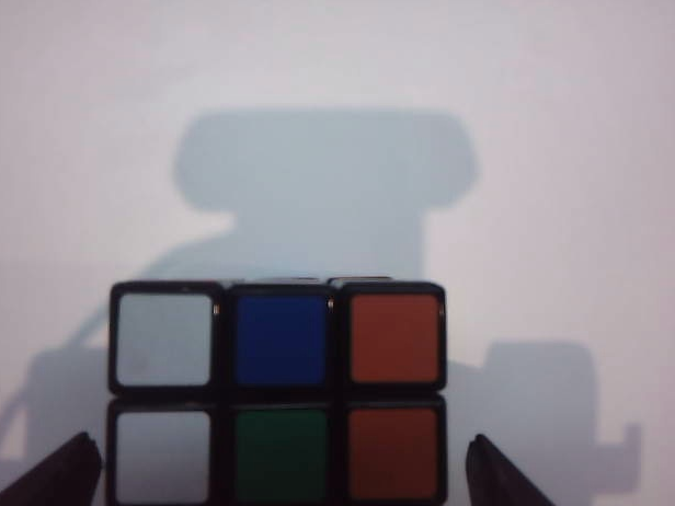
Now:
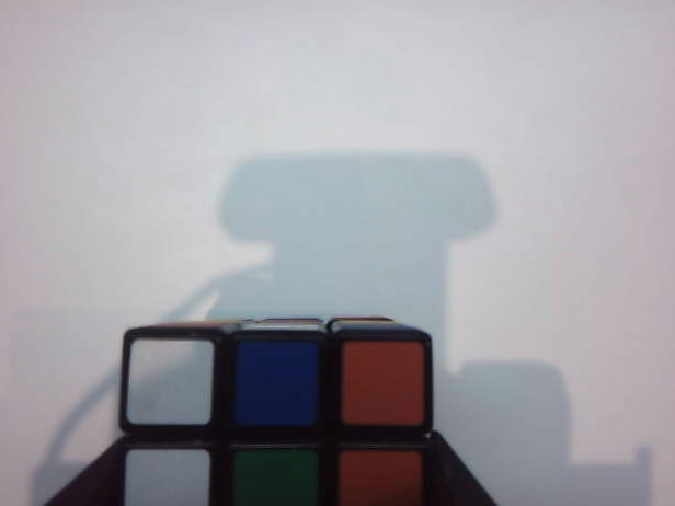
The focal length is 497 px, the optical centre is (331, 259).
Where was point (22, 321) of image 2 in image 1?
out of view
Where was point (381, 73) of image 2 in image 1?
out of view
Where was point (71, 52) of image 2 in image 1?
out of view
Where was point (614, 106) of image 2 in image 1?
[613, 30]
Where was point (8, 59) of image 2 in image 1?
out of view
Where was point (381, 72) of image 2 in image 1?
out of view
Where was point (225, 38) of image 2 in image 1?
out of view
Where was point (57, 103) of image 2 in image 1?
out of view
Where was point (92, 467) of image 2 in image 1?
on the gripper
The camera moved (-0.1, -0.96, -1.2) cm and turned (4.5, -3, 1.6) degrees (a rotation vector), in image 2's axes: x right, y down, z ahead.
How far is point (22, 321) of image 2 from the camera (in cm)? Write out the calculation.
In image 1: out of view, so can't triangulate
Depth by eye ≈ 15.1 cm
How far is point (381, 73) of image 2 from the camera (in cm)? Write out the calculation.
In image 1: out of view, so can't triangulate
Depth by eye ≈ 15.8 cm
